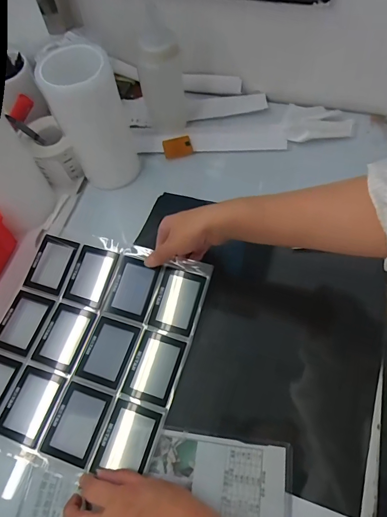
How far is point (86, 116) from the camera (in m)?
0.524
